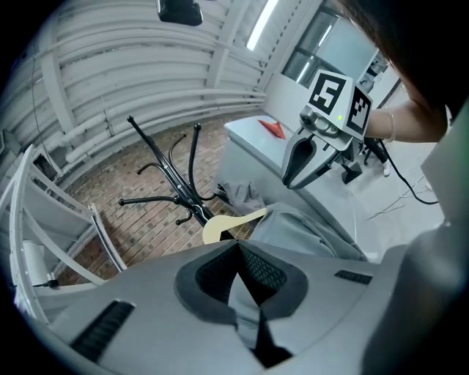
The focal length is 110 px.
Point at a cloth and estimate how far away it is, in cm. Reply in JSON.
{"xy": [243, 195], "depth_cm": 36.0}
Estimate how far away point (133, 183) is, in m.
0.725
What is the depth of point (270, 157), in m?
0.416
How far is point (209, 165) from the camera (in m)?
1.101
